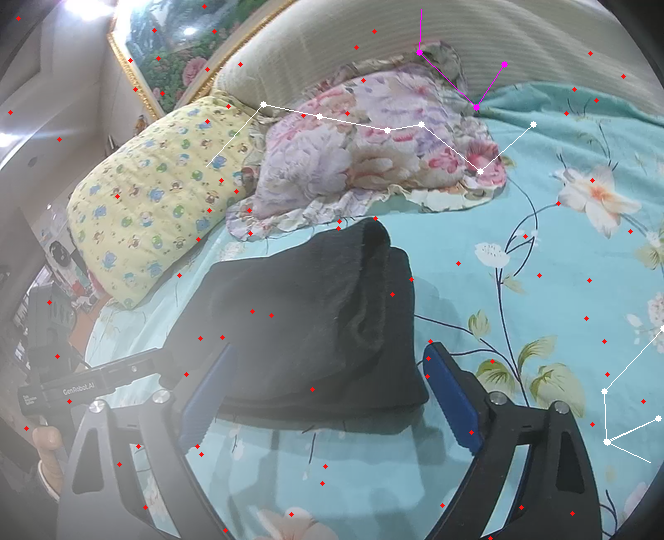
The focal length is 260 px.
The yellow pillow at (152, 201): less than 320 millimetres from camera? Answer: No
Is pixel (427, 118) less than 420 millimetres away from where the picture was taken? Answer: Yes
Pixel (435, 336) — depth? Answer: 172 millimetres
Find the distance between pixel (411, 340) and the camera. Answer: 140 millimetres
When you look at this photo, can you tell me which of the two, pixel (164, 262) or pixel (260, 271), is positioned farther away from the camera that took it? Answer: Pixel (164, 262)
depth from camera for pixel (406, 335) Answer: 141 millimetres
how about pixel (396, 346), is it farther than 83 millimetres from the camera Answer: Yes
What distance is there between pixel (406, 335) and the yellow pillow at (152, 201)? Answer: 527 millimetres
